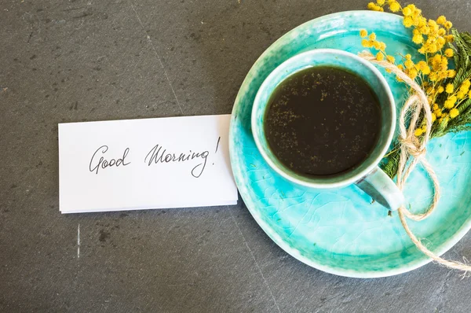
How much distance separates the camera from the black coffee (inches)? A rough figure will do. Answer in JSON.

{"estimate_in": 14}

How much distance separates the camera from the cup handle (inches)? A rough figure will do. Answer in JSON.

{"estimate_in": 13}

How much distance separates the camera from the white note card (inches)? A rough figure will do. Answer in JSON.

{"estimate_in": 16}

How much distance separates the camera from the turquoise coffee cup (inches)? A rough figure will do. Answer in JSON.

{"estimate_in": 13}

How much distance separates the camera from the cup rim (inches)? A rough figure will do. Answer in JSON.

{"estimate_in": 13}

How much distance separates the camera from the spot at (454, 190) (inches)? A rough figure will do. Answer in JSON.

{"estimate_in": 15}

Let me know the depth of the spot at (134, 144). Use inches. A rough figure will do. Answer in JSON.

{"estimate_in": 16}

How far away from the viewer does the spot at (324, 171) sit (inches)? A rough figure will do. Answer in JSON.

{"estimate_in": 14}

